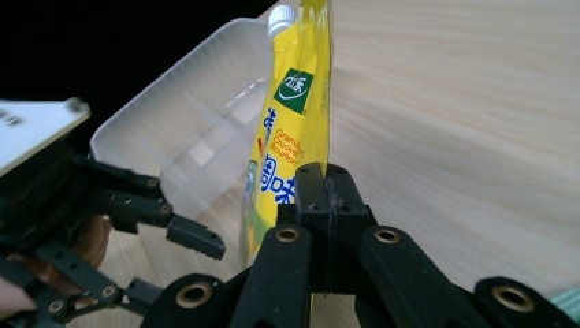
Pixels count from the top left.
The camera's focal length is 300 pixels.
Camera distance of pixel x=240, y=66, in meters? 0.418 m
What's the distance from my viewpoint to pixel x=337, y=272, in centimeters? 7.9 cm
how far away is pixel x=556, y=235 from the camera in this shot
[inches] 7.3 in
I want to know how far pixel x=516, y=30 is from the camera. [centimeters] 30.5 cm
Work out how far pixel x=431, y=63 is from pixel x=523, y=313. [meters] 0.329 m
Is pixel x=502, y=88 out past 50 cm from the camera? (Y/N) N
